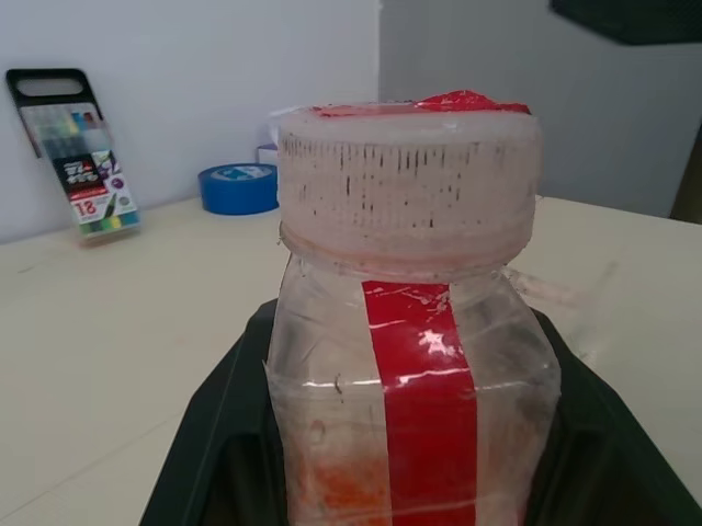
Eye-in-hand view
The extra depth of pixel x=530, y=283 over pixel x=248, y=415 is 12.6 inches.
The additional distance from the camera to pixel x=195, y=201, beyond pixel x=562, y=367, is 21.8 inches.
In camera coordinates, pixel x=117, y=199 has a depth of 19.3 inches.
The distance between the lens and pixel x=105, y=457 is 8.9 inches.
